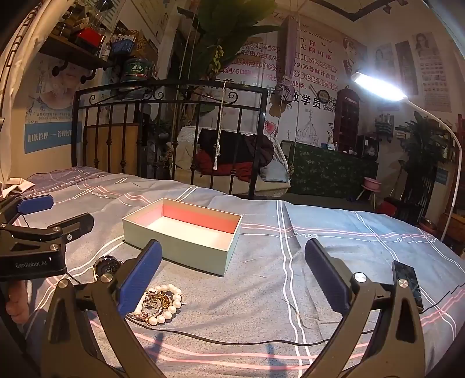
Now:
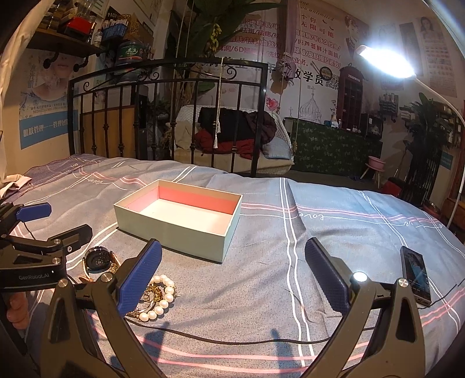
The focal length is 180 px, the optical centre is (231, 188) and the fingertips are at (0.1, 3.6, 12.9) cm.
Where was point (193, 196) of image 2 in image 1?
[196, 215]
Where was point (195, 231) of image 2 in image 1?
[199, 246]
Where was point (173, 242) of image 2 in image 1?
[178, 256]
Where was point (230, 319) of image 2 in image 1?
[233, 324]
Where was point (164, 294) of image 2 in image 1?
[171, 301]
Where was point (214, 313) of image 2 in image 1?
[218, 318]
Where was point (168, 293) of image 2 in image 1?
[176, 299]
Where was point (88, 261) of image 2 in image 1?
[98, 269]
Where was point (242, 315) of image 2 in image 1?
[243, 319]
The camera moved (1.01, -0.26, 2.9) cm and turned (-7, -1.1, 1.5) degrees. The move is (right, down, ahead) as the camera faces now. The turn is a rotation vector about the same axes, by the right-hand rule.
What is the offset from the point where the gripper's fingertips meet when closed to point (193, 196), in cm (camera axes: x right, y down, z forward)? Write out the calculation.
In image 1: (196, 215)
Lens distortion: small
With the camera's turn undone = (196, 215) rotated by (7, 1.1, -1.5) degrees = (200, 194)
Parallax in x = 200 − 193 = 7 px, too small to triangulate
Estimated depth ≈ 38.3 cm
Right of the camera ≈ -8.2 cm
Down from the camera ≈ 1.9 cm
From the fingertips = (right, down, depth) − fingertips = (-8.2, 1.9, 38.3) − (0.1, 3.6, 12.9) = (-8.3, -1.7, 25.4) cm
Between the fingers? no
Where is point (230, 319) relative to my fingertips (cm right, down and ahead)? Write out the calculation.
In image 1: (233, 324)
Lens distortion: too large to triangulate
Estimated depth ≈ 14.8 cm
Right of the camera ≈ -0.1 cm
Down from the camera ≈ 13.6 cm
From the fingertips = (right, down, depth) − fingertips = (-0.1, 13.6, 14.8) − (0.1, 3.6, 12.9) = (-0.2, 10.0, 1.9) cm
Between the fingers? no
